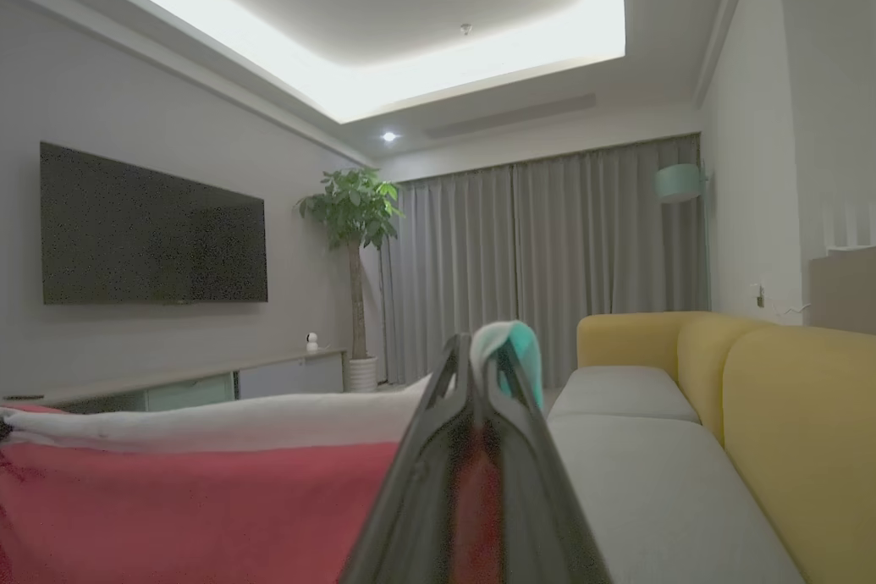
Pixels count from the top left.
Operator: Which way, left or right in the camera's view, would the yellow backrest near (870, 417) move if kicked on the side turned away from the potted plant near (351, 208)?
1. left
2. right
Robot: 1. left
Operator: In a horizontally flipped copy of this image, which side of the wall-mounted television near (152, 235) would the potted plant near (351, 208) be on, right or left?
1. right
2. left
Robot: 2. left
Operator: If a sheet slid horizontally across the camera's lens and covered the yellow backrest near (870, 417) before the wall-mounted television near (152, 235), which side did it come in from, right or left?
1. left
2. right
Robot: 2. right
